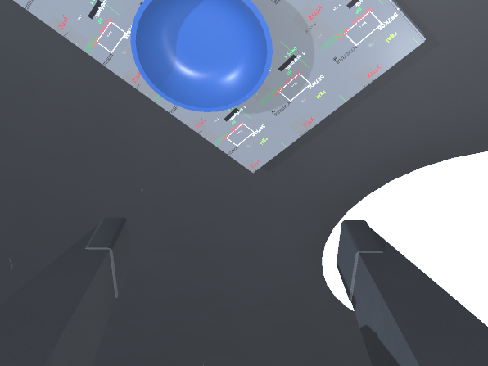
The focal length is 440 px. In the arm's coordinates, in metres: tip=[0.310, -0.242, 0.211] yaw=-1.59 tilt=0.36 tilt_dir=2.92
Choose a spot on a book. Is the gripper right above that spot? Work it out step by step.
Book: pixel (297, 80)
Going straight down, the gripper lands at: (256, 26)
Gap right in the image ≈ 0.028 m
Gap up in the image ≈ -0.040 m
Image right, in the arm's axes = (cos(yaw), sin(yaw)) = (cos(-1.59), sin(-1.59)) = (-0.019, -1.000)
Image up, in the arm's axes = (-sin(yaw), cos(yaw)) = (1.000, -0.019)
Move = gap right * image right + gap up * image up = 0.028 * (-0.019, -1.000) + (-0.040) * (1.000, -0.019) = (-0.041, -0.027) m
Goal = tip + move = (0.310, -0.242) + (-0.041, -0.027) = (0.269, -0.269) m
Length of the move = sqrt((-0.041)^2 + (-0.027)^2) = 0.049 m
Lined up (within 0.02 m)? 0.049 >= 0.02, so no
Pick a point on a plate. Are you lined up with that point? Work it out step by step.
Plate: pixel (431, 228)
Going straight down, the gripper lands at: (256, 26)
Gap right in the image ≈ 0.154 m
Gap up in the image ≈ -0.178 m
Image right, in the arm's axes = (cos(yaw), sin(yaw)) = (cos(-1.59), sin(-1.59)) = (-0.019, -1.000)
Image up, in the arm's axes = (-sin(yaw), cos(yaw)) = (1.000, -0.019)
Move = gap right * image right + gap up * image up = 0.154 * (-0.019, -1.000) + (-0.178) * (1.000, -0.019) = (-0.181, -0.151) m
Goal = tip + move = (0.310, -0.242) + (-0.181, -0.151) = (0.129, -0.393) m
Length of the move = sqrt((-0.181)^2 + (-0.151)^2) = 0.236 m
Lined up (within 0.02 m)? 0.236 >= 0.02, so no
